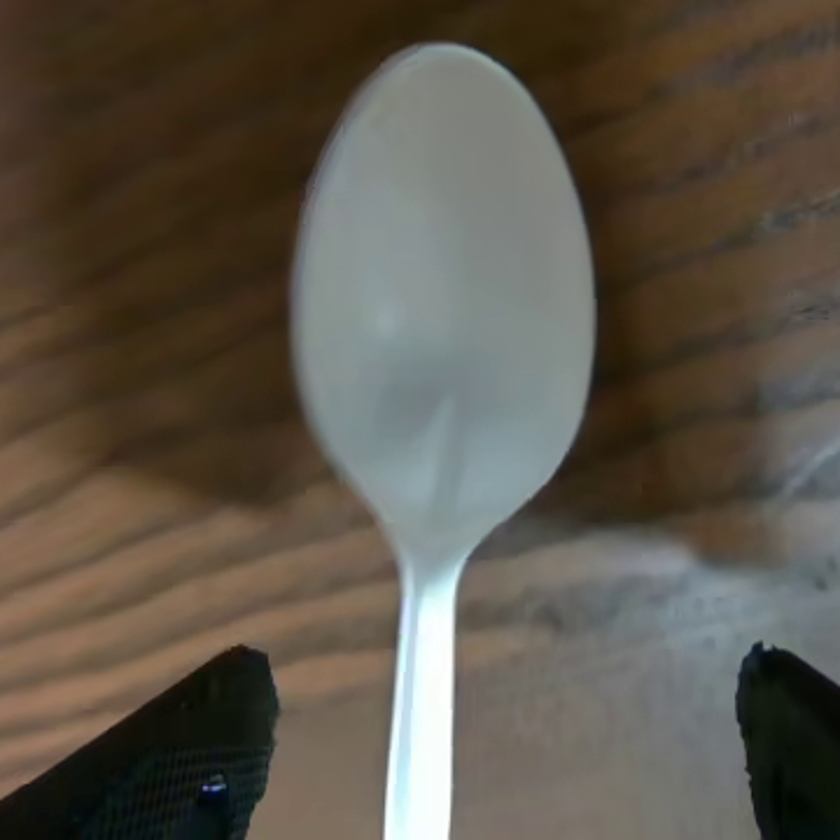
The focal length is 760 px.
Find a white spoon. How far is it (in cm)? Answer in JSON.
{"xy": [442, 299], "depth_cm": 9.3}
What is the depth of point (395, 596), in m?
0.121
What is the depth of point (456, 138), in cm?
8.8
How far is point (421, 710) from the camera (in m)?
0.129
